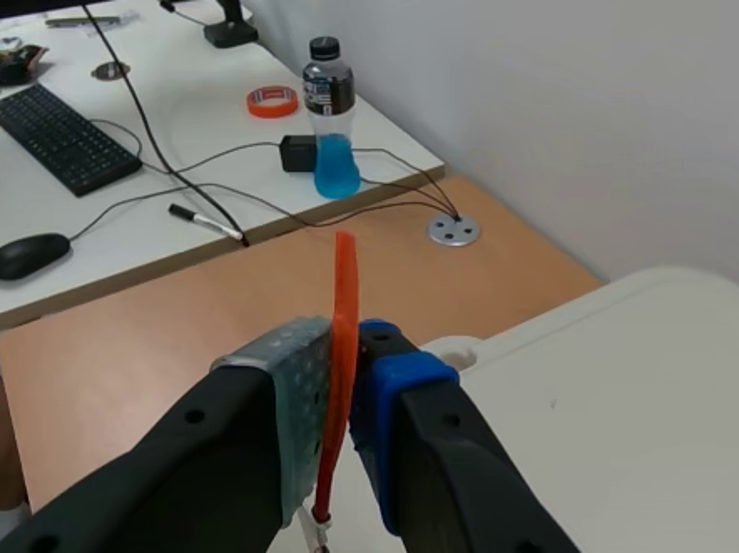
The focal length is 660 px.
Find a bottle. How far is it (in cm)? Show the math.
Position in the image: (326, 77)
Opposite edges: (326, 37), (336, 197)
Size in pixels = √((336 − 326)² + (197 − 37)²) = 160 px
True size ≈ 22.8 cm
Distance = focal length × true size ÷ size in pixels = 660 × 22.8 ÷ 160 = 94.0 cm
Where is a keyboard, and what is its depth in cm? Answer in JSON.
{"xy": [71, 147], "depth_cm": 107.1}
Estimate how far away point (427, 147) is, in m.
1.113
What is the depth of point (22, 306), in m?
0.819
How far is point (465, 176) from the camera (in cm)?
104.8
